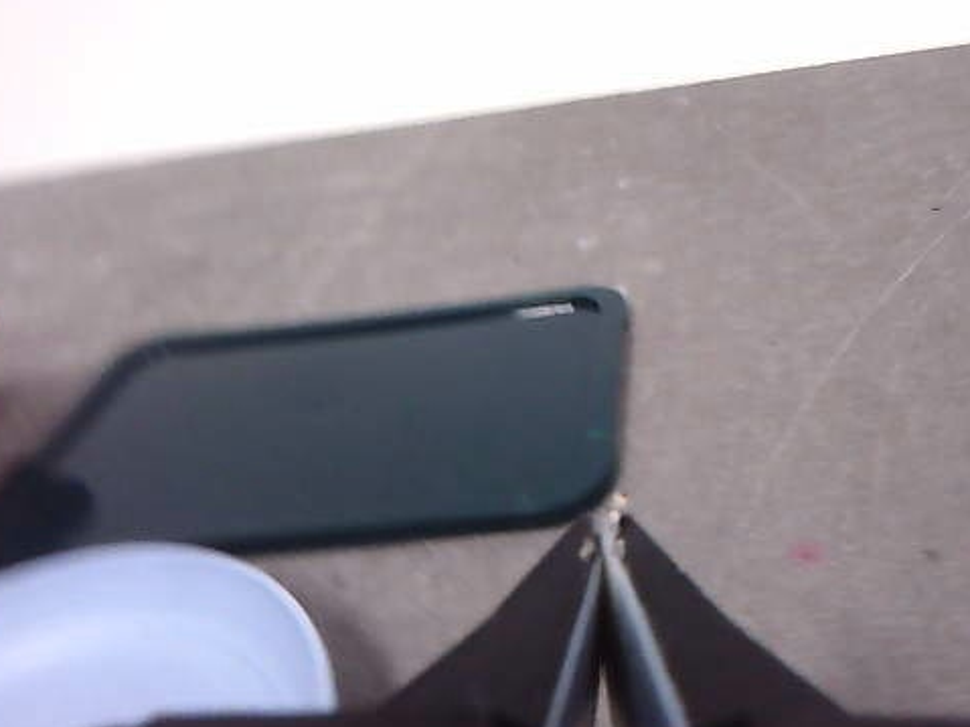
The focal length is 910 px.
> distance gripper fingertips→the plate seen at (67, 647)? Use centimeters.
27.2 centimeters
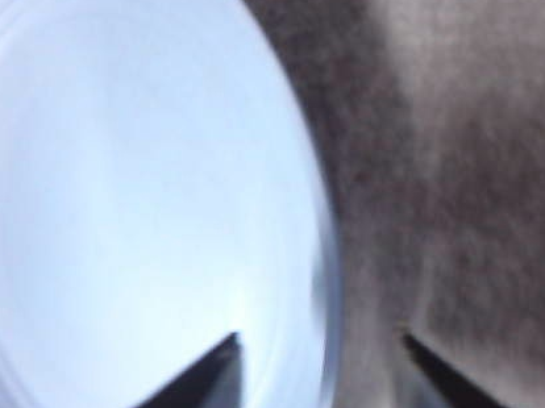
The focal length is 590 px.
> distance gripper fingertips→the plate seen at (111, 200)? Use centimeters.
9.4 centimeters
